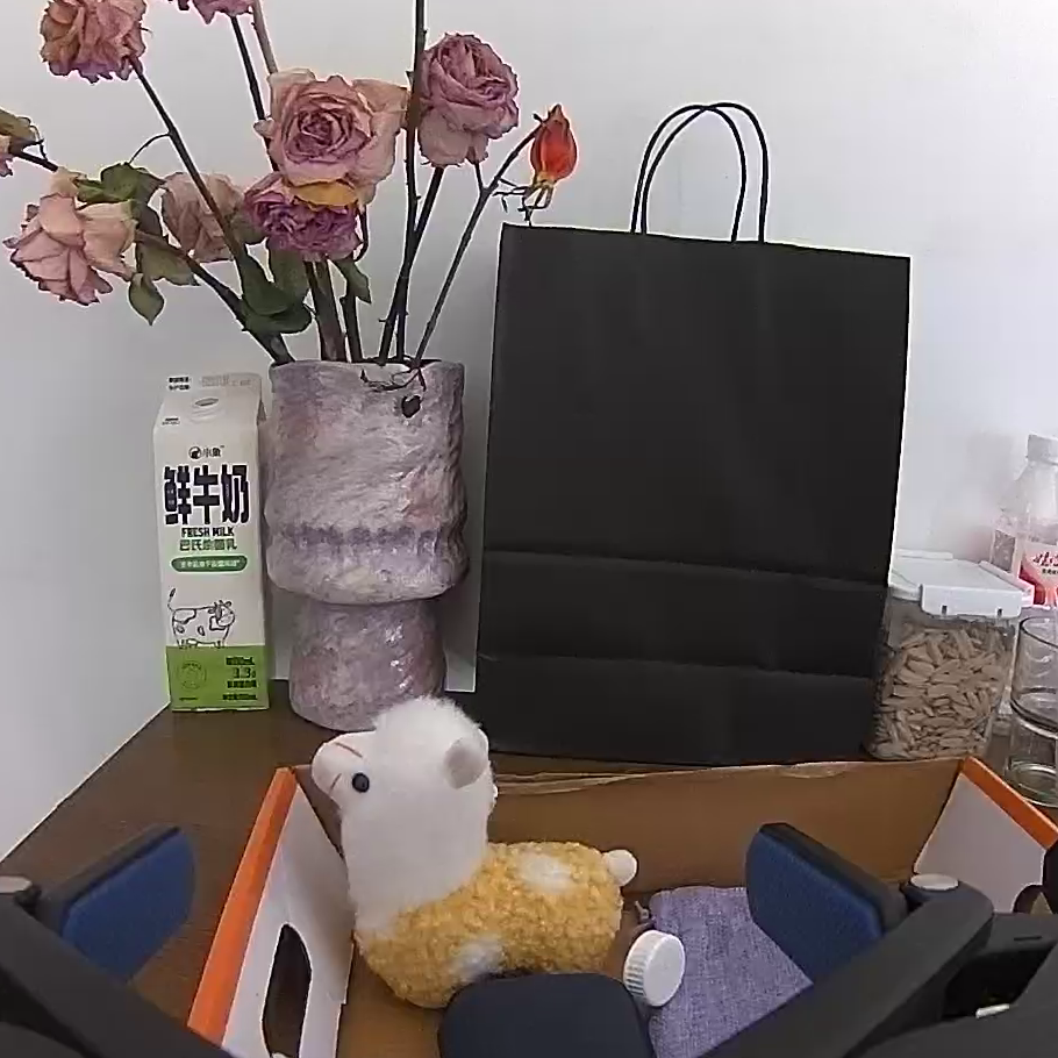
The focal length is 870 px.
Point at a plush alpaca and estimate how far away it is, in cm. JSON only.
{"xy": [450, 907], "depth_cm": 30.1}
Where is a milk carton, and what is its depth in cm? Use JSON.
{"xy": [204, 429], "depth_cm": 54.3}
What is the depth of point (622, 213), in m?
0.551
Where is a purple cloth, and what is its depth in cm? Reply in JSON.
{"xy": [741, 976], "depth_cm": 31.3}
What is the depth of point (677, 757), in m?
0.540
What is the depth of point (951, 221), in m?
0.520
